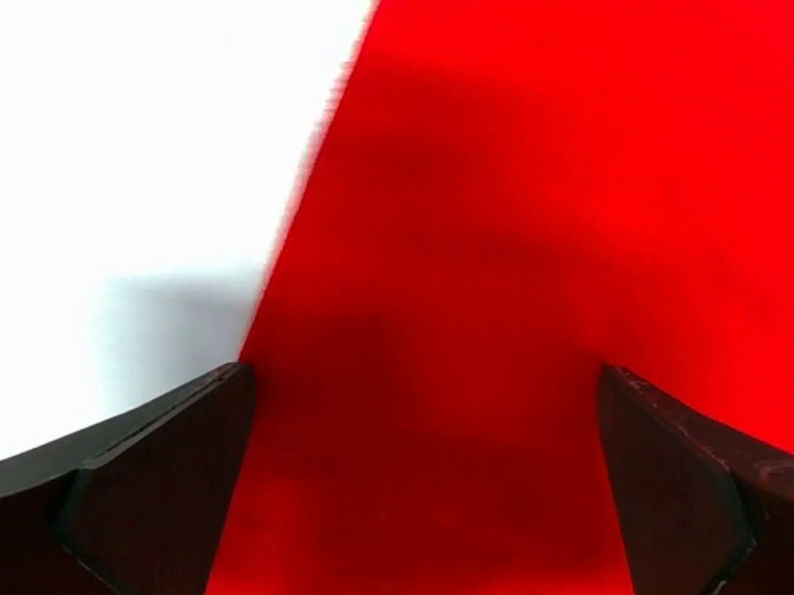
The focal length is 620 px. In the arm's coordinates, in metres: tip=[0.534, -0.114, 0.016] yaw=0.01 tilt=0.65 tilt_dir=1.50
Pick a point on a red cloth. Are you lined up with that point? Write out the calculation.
Red cloth: at (657, 147)
Where the gripper would land if it went straight down: (421, 373)
Offset right in the picture: about 0.055 m
Offset up in the picture: about 0.054 m
Picture right, in the arm's axes = (cos(yaw), sin(yaw)) = (cos(0.01), sin(0.01)) = (1.000, 0.010)
Picture up, in the arm's axes = (-sin(yaw), cos(yaw)) = (-0.010, 1.000)
Move = offset right * picture right + offset up * picture up = 0.055 * (1.000, 0.010) + 0.054 * (-0.010, 1.000) = (0.054, 0.055) m
Target = tip + move = (0.534, -0.114) + (0.054, 0.055) = (0.588, -0.059) m
Distance to move = sqrt(0.054^2 + 0.055^2) = 0.077 m
Lined up (within 0.02 m)? 0.077 >= 0.02, so no
